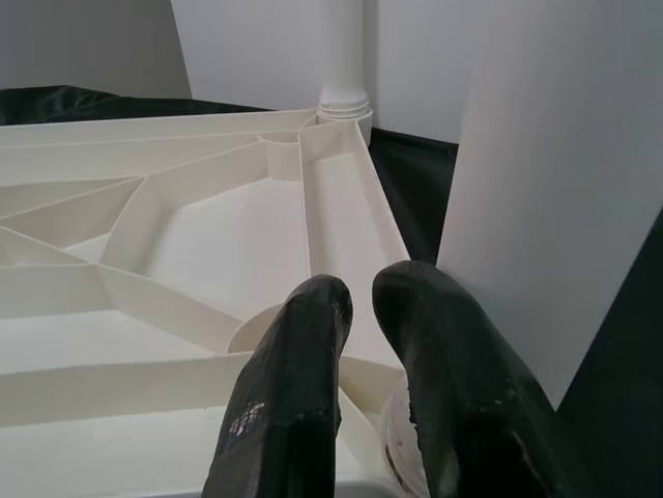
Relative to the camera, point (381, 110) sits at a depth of 42.5 cm.
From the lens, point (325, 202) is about 33.7 cm away.
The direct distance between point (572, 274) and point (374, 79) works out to 37.5 cm.
